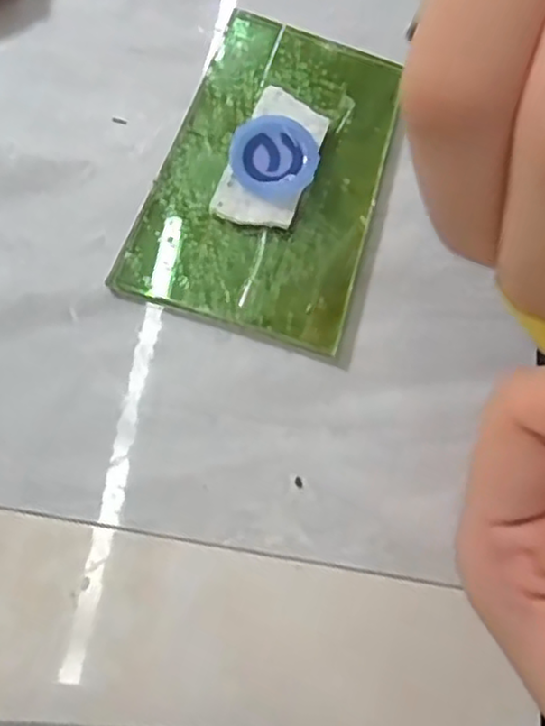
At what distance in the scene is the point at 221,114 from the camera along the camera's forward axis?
20.8 cm

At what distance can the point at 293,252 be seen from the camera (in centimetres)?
20.3

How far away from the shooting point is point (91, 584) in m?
0.190

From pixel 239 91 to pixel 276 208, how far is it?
45mm

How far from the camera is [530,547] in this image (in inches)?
6.06

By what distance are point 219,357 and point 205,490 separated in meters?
0.035

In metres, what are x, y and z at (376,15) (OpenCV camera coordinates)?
(0.038, -0.124, 0.223)

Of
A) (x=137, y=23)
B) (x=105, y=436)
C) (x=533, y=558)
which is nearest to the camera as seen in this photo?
(x=533, y=558)

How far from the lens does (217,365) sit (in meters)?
0.201

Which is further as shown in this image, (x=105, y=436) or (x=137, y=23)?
(x=137, y=23)

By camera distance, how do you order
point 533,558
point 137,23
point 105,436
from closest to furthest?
point 533,558 < point 105,436 < point 137,23

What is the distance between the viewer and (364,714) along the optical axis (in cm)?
19.0

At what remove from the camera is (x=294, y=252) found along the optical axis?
0.203 m

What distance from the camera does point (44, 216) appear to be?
0.672 feet

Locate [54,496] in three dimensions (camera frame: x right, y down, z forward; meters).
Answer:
(-0.058, 0.033, 0.194)

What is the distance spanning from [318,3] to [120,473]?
0.168 m

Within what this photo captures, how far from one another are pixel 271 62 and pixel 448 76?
148mm

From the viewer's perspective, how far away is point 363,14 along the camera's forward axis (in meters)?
0.223

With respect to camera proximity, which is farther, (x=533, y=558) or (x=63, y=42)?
(x=63, y=42)

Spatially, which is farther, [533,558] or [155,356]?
[155,356]

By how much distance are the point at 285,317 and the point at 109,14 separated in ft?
0.410

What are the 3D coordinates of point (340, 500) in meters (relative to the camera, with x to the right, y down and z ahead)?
(0.018, 0.034, 0.197)
